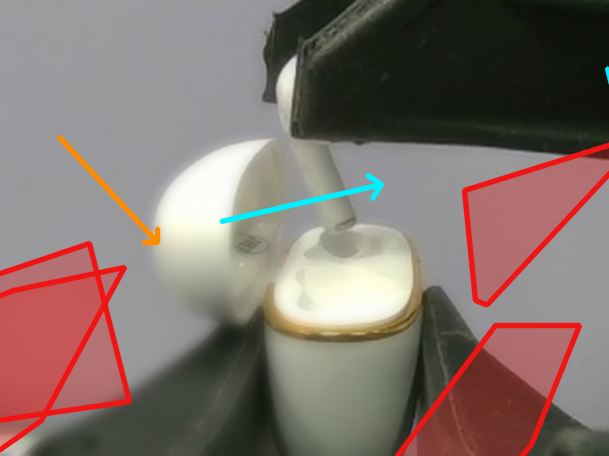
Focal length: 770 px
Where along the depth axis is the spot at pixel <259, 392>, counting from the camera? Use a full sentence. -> In camera coordinates, the spot at pixel <259, 392> has a depth of 10.8 centimeters.
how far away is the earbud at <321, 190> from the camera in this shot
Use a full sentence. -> The image puts the earbud at <321, 190> at a depth of 12.8 centimeters.
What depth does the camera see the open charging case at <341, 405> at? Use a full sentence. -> The z-distance from the camera to the open charging case at <341, 405> is 10.3 centimeters.
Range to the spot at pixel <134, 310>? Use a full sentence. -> The image puts the spot at pixel <134, 310> at a depth of 81.2 centimeters.
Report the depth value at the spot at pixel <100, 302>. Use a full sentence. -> Measured from the camera, the spot at pixel <100, 302> is 82.2 centimeters away.
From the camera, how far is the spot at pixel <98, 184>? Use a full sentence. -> From where the picture was taken, the spot at pixel <98, 184> is about 78.0 centimeters away.
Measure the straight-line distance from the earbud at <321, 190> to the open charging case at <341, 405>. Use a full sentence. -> The real-world distance between the earbud at <321, 190> and the open charging case at <341, 405> is approximately 3.9 centimeters.
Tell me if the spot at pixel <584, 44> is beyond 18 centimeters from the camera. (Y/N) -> N
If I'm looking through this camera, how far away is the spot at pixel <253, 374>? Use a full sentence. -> The range from the camera to the spot at pixel <253, 374> is 10.5 centimeters.
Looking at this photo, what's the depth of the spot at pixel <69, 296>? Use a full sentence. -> The spot at pixel <69, 296> lies at roughly 83.1 centimeters from the camera.
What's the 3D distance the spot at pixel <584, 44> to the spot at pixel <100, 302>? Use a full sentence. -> In the real scene, the spot at pixel <584, 44> and the spot at pixel <100, 302> are separated by 75.6 centimeters, point to point.
